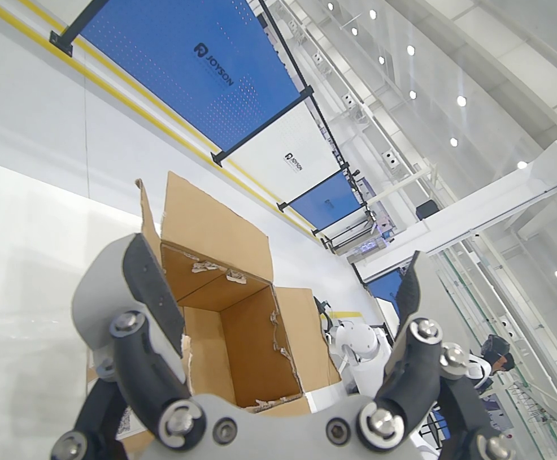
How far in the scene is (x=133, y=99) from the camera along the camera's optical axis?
79.40 inches

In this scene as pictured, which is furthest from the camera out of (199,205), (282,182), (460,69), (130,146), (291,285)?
(460,69)

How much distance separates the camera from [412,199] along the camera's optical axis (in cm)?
647.9

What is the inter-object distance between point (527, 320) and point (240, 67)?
8.17 meters

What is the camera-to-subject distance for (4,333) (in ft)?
0.98

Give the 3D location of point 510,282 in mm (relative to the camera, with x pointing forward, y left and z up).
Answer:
(6315, -5757, -1306)

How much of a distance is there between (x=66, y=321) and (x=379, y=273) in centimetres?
623.6

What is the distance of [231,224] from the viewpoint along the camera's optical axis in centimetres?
53.2

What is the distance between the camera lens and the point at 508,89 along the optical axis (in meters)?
5.72

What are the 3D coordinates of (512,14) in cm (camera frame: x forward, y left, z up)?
(521.6, -492.2, 458.8)

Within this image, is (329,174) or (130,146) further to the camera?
(329,174)

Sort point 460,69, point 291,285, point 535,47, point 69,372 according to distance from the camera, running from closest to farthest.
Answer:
point 69,372, point 291,285, point 535,47, point 460,69

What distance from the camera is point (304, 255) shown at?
12.895ft

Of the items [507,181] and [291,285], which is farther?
[507,181]

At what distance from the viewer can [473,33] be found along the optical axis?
5738mm

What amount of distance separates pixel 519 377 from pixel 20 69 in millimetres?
9542

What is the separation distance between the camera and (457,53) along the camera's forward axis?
20.557 ft

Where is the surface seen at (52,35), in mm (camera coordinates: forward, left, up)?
(1585, 1386, 1187)

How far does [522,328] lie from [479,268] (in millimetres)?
1728

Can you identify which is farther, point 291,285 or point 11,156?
point 291,285

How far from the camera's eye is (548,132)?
539.3 cm

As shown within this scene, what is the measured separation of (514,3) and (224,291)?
26.881 feet

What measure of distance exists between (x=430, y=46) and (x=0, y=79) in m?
8.21
